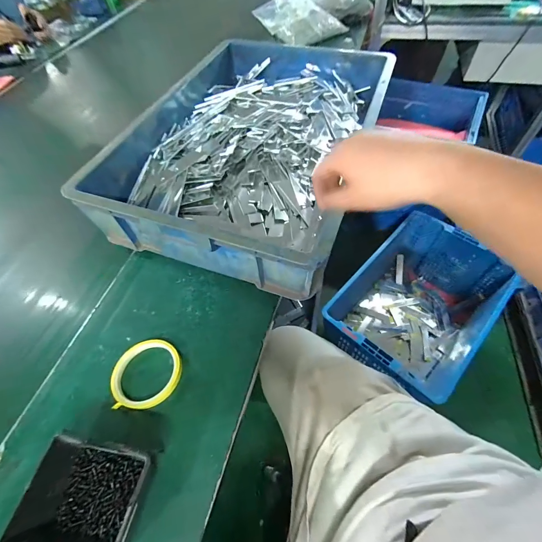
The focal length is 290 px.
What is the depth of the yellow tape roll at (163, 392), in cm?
40.7
